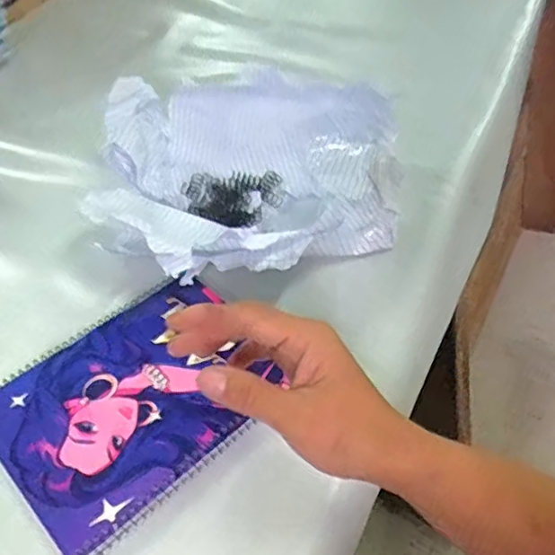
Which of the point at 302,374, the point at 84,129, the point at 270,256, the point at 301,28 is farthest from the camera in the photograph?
the point at 301,28

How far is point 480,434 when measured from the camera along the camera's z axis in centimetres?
132.6

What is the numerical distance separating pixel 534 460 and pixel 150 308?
45.45 inches

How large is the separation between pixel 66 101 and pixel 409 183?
453 millimetres

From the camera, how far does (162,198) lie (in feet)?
1.886

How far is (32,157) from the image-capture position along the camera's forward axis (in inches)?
25.63

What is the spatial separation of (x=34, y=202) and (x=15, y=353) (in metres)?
0.193

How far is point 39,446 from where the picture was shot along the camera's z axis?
15.39 inches

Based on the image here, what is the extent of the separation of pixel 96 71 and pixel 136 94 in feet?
0.744

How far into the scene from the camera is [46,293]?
0.513m

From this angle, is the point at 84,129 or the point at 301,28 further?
the point at 301,28

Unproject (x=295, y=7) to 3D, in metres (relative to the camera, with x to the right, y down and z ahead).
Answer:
(0.046, -0.672, 1.435)

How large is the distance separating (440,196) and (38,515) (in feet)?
1.485

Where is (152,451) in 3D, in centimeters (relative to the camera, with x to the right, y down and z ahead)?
(-8.4, 11.7, 38.8)

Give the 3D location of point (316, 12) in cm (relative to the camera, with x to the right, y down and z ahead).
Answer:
(9.7, -65.6, 142.6)

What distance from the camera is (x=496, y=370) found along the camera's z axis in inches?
53.06

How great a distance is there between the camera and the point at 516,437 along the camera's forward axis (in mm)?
1331

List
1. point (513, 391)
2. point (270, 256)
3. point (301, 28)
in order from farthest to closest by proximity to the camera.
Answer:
point (513, 391)
point (301, 28)
point (270, 256)

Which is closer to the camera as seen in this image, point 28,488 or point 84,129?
point 28,488

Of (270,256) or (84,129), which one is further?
(84,129)

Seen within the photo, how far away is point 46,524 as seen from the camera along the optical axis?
1.169ft

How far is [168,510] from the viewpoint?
0.364 m

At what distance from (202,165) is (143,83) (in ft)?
0.327
